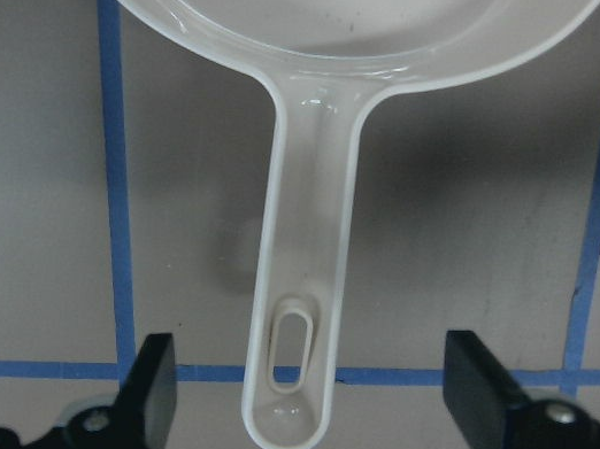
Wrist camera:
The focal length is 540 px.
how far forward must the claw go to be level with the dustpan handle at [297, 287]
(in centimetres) Roughly 4.0 centimeters ahead of the tips.
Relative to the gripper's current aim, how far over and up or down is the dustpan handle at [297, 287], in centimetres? It needs 0.3 centimeters to the left and 0.5 centimeters up.
